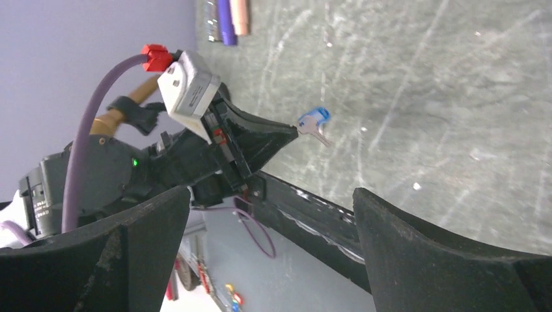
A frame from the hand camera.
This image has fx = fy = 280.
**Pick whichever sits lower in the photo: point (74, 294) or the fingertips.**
Point (74, 294)

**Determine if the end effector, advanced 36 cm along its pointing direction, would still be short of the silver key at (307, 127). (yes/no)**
No

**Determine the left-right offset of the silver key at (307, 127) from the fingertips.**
Right by 38 mm

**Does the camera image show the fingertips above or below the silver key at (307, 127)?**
Below

